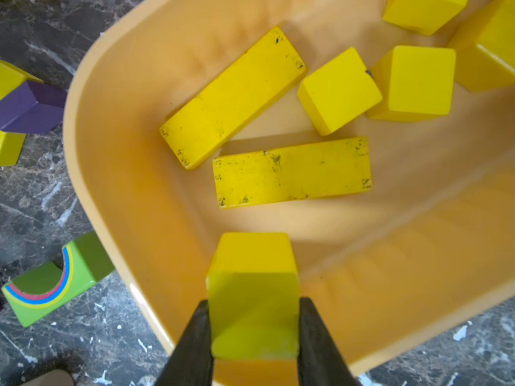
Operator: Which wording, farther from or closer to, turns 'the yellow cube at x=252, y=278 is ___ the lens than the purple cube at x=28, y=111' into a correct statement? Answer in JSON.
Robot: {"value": "closer to"}
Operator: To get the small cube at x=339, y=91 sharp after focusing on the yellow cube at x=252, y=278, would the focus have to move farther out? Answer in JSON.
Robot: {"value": "yes"}
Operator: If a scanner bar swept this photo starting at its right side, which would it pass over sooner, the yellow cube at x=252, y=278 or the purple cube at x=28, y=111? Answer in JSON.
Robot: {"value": "the yellow cube"}
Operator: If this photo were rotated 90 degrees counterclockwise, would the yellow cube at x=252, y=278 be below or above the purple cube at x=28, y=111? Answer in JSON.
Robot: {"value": "above"}
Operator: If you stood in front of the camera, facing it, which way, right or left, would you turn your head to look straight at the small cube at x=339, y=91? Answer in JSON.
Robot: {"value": "left"}
